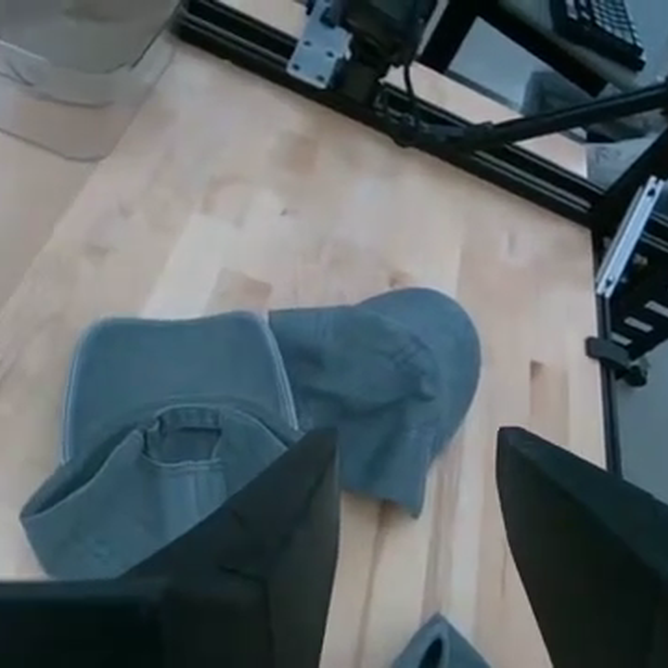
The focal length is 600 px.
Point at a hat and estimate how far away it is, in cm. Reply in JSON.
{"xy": [179, 425], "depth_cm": 44.5}
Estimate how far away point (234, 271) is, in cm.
55.4
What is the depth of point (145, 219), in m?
0.55
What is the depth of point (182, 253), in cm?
54.2
